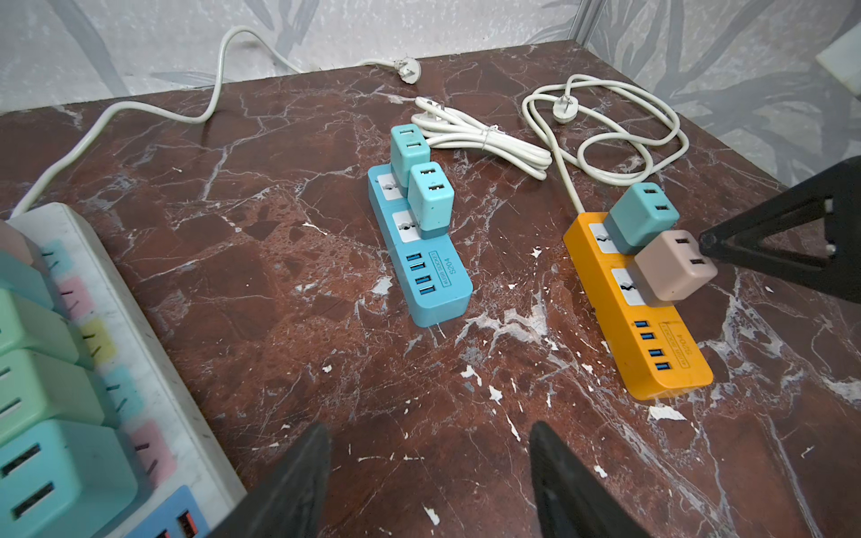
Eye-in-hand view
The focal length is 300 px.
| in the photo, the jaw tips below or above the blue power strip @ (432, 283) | below |
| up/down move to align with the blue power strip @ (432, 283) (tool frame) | down by 3.1cm |
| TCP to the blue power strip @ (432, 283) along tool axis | 14.6cm |
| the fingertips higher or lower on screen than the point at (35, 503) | higher |
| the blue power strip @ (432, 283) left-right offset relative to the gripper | right by 0.3cm |
